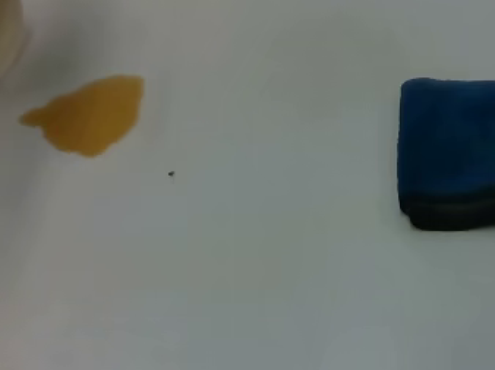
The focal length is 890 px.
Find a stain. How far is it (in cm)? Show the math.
Location: (90, 119)
Edge pixels: (48, 140), (142, 95)
Size in pixels = √((142 − 48)² + (140 − 95)²) = 104 px
Real size ≈ 7.1 cm
Distance from the camera = focal length × real size / size in pixels = 890 × 7.1 / 104 = 60.8 cm
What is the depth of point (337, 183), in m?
0.59
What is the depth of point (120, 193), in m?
0.59
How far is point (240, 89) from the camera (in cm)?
63.1
